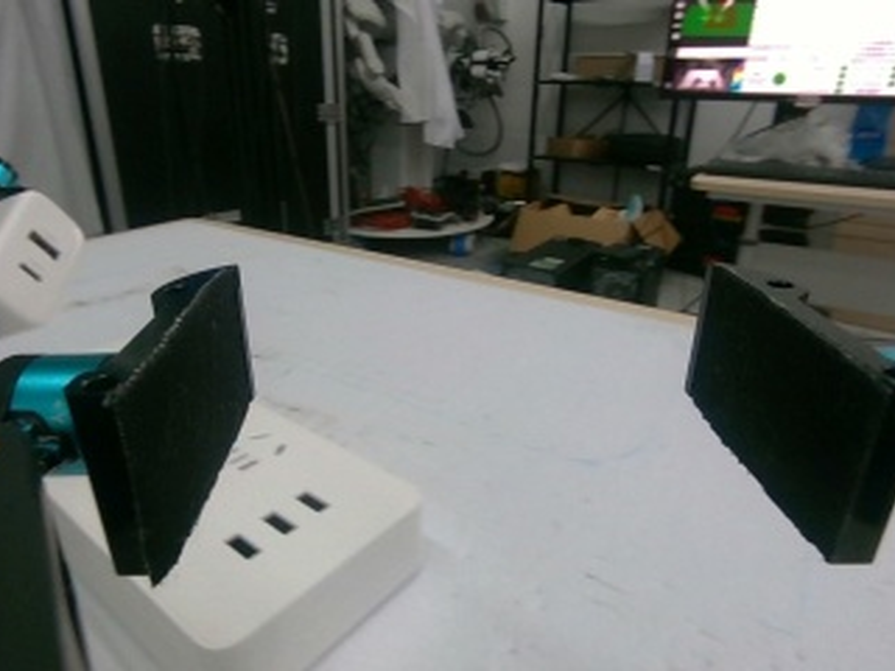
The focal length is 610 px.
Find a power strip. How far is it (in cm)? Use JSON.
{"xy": [306, 543], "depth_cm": 18.8}
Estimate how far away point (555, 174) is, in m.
3.366
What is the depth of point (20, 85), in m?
1.522
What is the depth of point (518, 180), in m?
3.384
